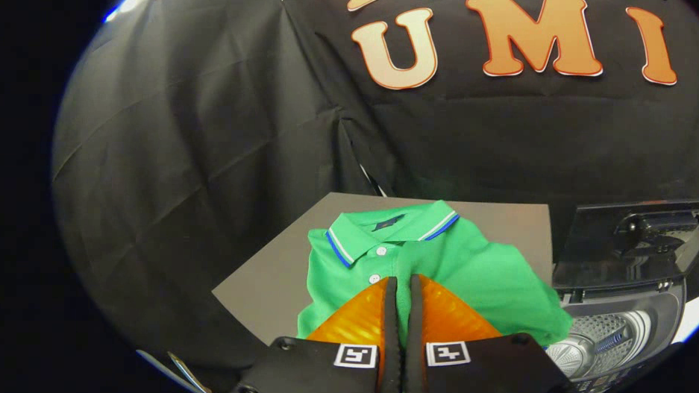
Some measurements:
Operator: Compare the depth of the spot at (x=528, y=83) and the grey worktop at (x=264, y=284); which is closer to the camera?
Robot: The grey worktop at (x=264, y=284)
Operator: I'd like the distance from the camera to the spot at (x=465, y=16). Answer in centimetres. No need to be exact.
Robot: 45 centimeters
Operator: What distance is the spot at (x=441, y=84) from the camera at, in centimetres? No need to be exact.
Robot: 66 centimeters
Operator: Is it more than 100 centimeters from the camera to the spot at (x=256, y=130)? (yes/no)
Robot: No
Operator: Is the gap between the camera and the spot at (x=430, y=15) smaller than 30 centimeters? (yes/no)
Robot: No
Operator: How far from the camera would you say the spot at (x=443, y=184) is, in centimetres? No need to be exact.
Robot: 93 centimeters
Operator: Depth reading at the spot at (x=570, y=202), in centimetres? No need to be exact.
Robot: 59 centimeters
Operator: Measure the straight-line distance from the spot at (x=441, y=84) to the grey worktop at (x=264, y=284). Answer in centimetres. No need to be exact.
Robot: 78 centimeters
